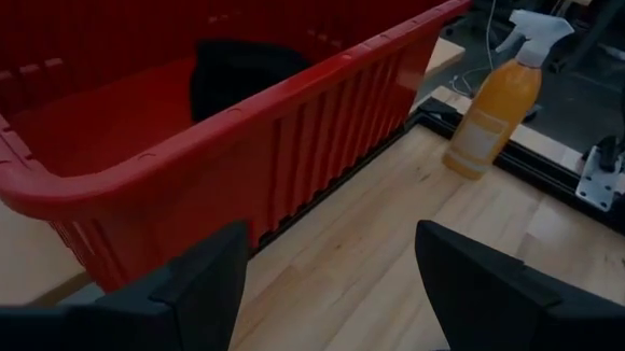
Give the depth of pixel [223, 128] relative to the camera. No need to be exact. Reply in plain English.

The camera is separated from pixel [223, 128] by 0.22 m.

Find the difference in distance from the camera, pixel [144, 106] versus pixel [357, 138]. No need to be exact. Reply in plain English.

Seen from the camera, pixel [144, 106] lies further off than pixel [357, 138] by about 0.08 m.

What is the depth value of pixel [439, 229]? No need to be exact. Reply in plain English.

Along the camera's viewing axis, pixel [439, 229] is 0.10 m out.

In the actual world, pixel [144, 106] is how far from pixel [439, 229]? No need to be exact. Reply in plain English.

The actual distance between pixel [144, 106] and pixel [439, 229] is close to 0.55 m.

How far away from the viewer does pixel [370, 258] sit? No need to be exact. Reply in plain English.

Seen from the camera, pixel [370, 258] lies at a depth of 0.45 m.

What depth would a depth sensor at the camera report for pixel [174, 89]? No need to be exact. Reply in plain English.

In this image, the depth of pixel [174, 89] is roughly 0.58 m.

